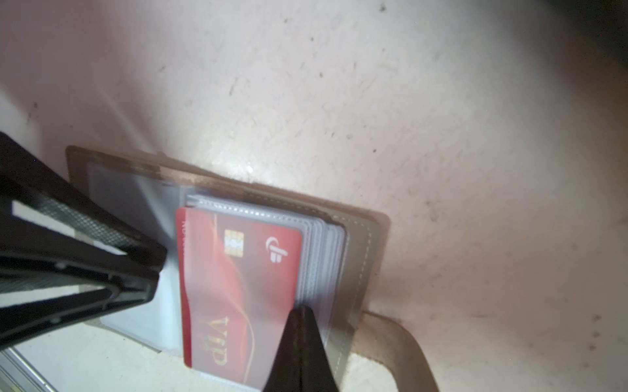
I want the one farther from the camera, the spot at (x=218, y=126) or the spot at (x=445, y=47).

spot at (x=218, y=126)

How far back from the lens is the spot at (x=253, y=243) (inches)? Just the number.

3.5

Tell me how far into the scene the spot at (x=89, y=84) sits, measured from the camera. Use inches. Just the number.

4.0

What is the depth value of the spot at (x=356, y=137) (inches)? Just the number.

3.1

